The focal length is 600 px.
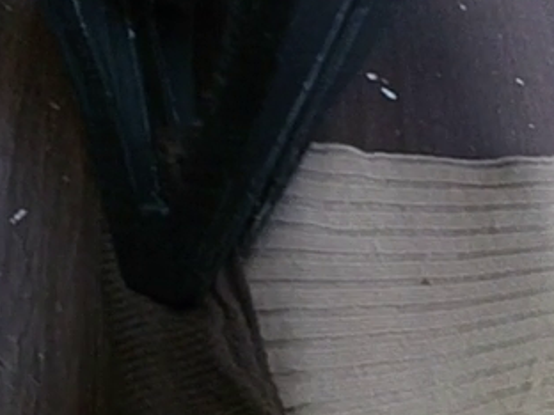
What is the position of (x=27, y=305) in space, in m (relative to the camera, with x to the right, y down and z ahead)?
(-0.047, 0.020, 0.108)

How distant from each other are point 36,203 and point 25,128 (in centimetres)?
1.7

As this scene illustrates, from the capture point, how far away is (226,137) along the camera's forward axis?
0.094 m

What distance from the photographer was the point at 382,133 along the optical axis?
16.7 cm

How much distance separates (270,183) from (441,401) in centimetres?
7.7

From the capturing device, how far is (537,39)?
231mm

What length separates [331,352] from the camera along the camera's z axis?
131 mm

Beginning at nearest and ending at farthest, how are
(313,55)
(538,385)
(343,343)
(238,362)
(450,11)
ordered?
1. (313,55)
2. (238,362)
3. (343,343)
4. (538,385)
5. (450,11)

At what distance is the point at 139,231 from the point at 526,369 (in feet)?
0.381

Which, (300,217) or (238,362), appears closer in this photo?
(238,362)

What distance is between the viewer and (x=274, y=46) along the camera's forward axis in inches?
3.32

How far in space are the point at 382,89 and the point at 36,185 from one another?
0.103m

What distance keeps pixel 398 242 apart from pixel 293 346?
0.133ft

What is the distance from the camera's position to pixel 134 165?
10.4 cm

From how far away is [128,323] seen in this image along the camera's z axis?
109 mm

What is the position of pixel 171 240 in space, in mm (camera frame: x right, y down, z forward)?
(-18, 6, 104)

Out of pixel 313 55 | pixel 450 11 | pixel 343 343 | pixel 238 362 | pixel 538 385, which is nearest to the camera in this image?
pixel 313 55

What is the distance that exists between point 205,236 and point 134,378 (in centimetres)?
3.0

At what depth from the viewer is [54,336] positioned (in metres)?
0.109

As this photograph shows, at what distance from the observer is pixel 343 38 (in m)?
0.097

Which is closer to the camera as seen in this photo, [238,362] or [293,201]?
[238,362]

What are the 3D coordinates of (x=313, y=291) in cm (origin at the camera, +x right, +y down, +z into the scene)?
(0.8, 1.9, 13.3)

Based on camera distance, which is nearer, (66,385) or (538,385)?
(66,385)
